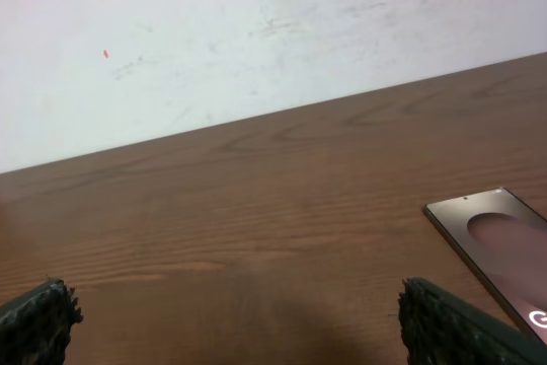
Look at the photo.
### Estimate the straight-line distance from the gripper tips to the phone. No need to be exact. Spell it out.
twenty-nine centimetres

